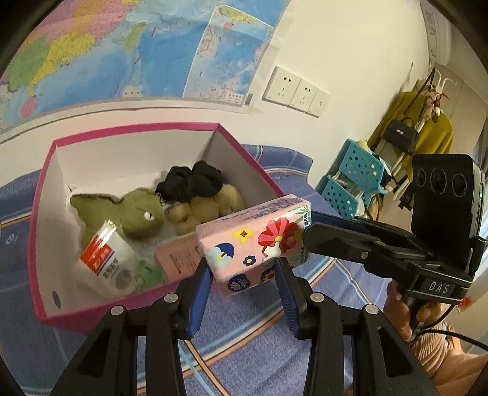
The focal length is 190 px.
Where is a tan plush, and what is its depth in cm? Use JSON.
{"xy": [187, 216], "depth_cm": 26.9}
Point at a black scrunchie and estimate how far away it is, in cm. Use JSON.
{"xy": [183, 183], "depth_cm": 25.8}
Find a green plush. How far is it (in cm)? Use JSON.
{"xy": [138, 213], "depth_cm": 19.8}
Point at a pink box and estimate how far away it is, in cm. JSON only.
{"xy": [241, 245], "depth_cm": 10.6}
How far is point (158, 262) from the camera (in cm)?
20.7
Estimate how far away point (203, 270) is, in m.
0.100
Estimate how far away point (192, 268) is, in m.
0.209
